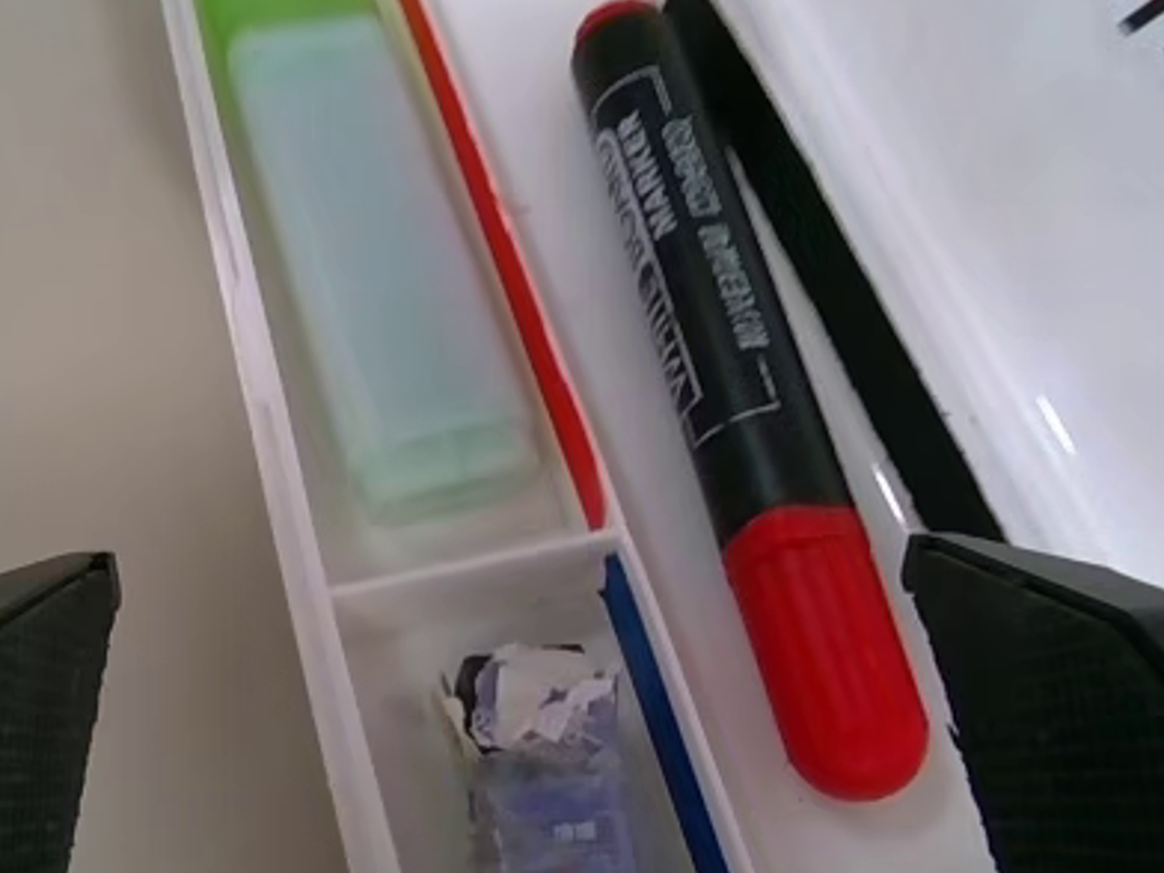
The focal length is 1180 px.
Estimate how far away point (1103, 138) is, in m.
0.135
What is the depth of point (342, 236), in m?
0.160
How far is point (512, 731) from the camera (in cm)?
12.5
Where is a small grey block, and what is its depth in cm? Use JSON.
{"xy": [553, 853], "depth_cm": 12.0}
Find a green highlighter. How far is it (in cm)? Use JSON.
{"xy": [342, 244], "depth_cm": 15.9}
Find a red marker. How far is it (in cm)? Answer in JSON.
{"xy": [737, 408], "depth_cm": 14.7}
